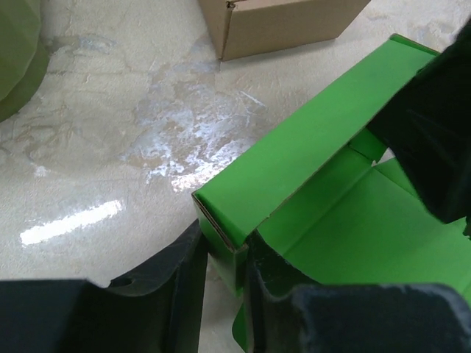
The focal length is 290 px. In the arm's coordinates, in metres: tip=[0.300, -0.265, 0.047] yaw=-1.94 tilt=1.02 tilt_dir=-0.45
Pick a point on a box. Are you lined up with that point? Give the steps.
Box: at (246, 27)
Going straight down, the gripper lands at: (224, 226)
Gap right in the picture ≈ 0.011 m
Gap up in the picture ≈ 0.110 m
Picture right, in the arm's axes = (cos(yaw), sin(yaw)) = (cos(-1.94), sin(-1.94)) = (-0.361, -0.933)
Picture up, in the arm's axes = (-sin(yaw), cos(yaw)) = (0.933, -0.361)
Move = gap right · picture right + gap up · picture up = 0.011 · (-0.361, -0.933) + 0.110 · (0.933, -0.361) = (0.099, -0.050) m
Goal = tip + move = (0.300, -0.265) + (0.099, -0.050) = (0.399, -0.315) m
Length of the move = √(0.099² + (-0.050)²) = 0.111 m
Lined up (within 0.02 m)? 0.111 ≥ 0.02, so no
